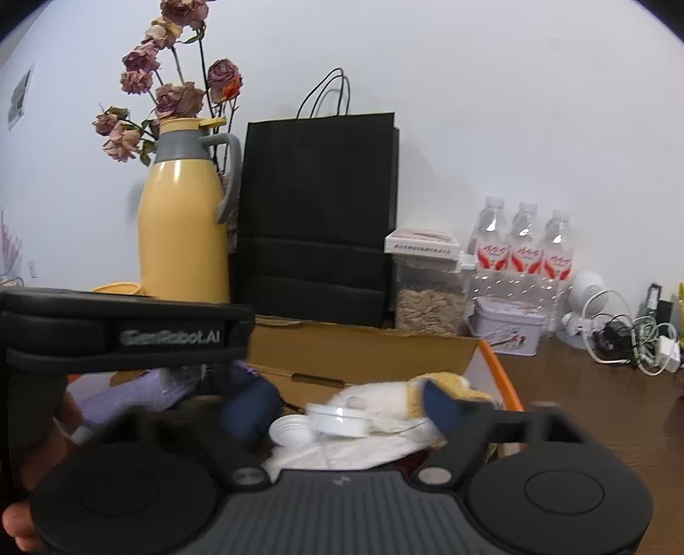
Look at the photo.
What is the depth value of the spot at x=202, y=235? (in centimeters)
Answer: 39.3cm
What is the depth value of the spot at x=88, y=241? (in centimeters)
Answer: 77.5cm
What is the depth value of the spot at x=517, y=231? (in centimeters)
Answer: 47.1cm
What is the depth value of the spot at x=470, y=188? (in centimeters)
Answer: 49.4cm
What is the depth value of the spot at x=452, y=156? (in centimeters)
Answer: 48.4cm
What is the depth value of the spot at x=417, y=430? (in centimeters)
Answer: 16.4cm
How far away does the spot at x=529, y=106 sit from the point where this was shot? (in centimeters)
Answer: 41.1cm
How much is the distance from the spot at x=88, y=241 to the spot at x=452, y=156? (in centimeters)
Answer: 106.4cm
